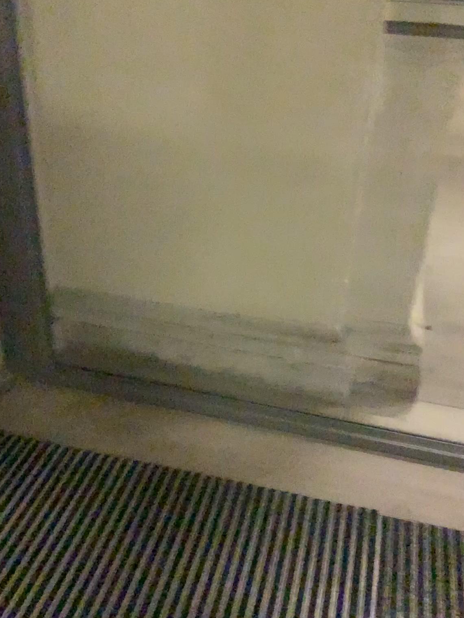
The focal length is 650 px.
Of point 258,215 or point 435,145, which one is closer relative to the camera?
point 435,145

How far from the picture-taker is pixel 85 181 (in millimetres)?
2169

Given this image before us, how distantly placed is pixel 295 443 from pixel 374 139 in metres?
0.98

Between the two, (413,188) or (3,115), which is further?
(413,188)

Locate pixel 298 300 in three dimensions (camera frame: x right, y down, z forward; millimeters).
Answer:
(225, -29, 2192)

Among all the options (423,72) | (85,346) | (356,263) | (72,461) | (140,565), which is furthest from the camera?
(85,346)

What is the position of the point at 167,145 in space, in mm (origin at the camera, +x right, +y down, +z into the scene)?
(-205, -520, 2026)

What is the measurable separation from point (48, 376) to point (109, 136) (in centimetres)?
88

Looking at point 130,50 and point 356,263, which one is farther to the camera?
point 356,263

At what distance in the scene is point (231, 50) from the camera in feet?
5.98

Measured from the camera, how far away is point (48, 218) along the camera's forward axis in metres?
2.27

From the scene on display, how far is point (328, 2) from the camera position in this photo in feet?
5.57

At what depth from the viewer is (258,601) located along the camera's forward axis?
1603mm

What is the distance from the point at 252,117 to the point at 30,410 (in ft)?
3.92

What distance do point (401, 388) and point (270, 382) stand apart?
46 cm

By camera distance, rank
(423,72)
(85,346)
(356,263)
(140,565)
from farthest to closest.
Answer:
(85,346) > (356,263) > (423,72) > (140,565)

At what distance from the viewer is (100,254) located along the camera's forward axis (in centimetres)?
230

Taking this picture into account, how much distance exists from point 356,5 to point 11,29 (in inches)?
36.6

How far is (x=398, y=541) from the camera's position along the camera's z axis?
1.77 m

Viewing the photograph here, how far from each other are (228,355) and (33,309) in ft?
2.28

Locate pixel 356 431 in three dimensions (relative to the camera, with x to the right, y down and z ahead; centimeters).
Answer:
(40, 40, 211)

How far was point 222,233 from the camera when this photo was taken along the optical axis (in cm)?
214

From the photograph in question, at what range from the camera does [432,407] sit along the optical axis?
227cm
